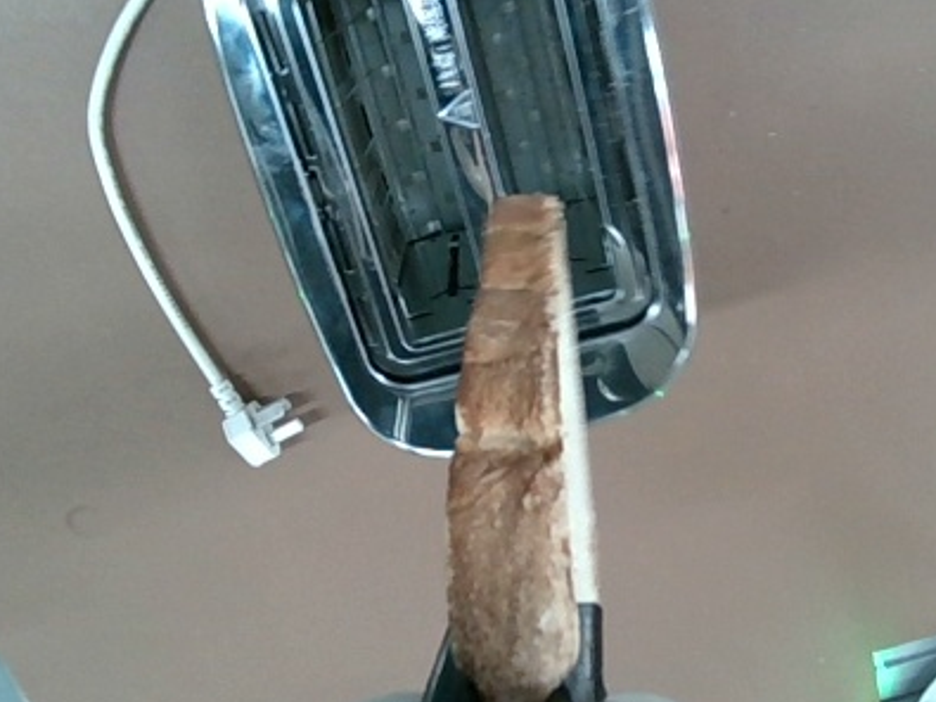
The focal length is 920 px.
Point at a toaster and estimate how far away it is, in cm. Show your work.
Position in the image: (273, 15)
Edge pixels: (251, 163), (659, 56)
Size in pixels = √((659 − 251)² + (163 − 56)²) = 422 px
Real size ≈ 15.2 cm
Distance from the camera = focal length × real size ÷ size in pixels = 920 × 15.2 ÷ 422 = 33.1 cm
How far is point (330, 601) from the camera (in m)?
0.616
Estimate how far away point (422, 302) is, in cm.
35.7
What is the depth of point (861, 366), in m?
0.603
